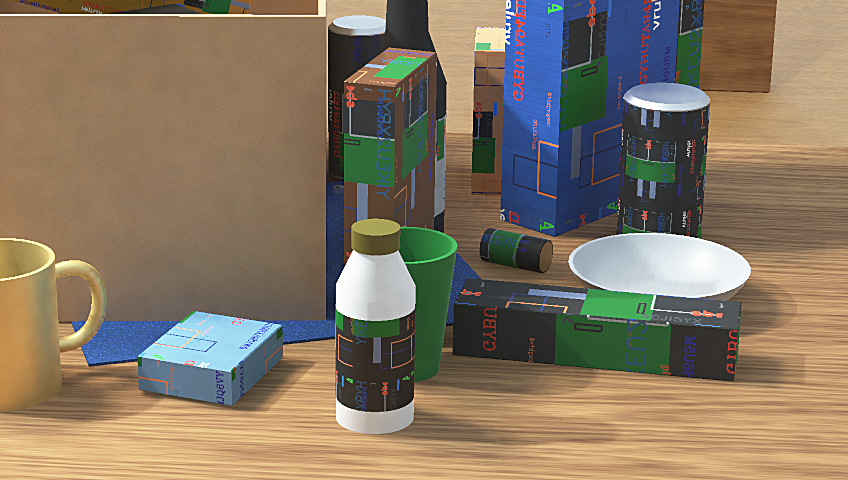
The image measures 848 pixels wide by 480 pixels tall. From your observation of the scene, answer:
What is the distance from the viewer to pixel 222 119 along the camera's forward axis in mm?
1375

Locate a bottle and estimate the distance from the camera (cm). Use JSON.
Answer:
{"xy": [375, 333], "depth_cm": 124.2}

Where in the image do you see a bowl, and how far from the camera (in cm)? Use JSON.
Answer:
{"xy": [660, 266], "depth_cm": 151.6}

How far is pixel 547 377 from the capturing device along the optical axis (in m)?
1.349

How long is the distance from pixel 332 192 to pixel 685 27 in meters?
0.322

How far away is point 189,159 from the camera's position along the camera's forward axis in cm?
138.4

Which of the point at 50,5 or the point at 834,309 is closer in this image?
the point at 834,309

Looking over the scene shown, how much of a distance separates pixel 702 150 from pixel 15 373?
561 millimetres

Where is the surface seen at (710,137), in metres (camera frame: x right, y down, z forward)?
(0.571, -0.204, 4.034)

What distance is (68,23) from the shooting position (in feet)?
4.419

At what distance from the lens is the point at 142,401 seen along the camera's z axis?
51.39 inches

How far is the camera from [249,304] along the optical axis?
4.670ft

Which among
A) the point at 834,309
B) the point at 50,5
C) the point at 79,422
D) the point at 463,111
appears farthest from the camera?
the point at 463,111

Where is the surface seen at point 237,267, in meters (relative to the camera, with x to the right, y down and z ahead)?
(-0.130, 0.019, 1.413)

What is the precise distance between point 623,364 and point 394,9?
1.036 feet

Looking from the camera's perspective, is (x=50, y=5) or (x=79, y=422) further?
(x=50, y=5)

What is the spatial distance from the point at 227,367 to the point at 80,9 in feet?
1.314

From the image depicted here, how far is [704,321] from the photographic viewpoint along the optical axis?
1.344 metres

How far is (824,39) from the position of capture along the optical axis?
15.618 feet
